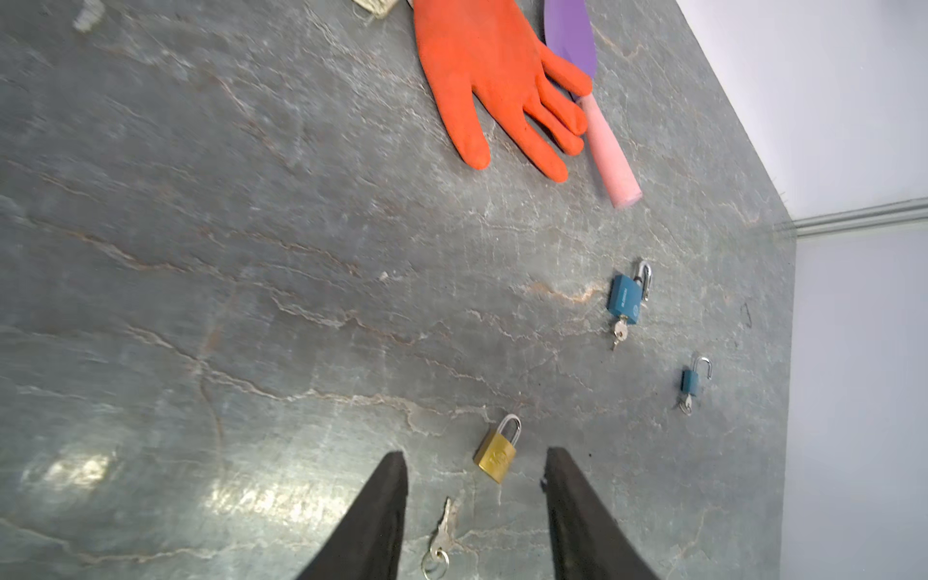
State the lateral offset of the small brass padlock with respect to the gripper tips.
Right by 1.9 cm

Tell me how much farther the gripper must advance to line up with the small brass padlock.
8.9 cm

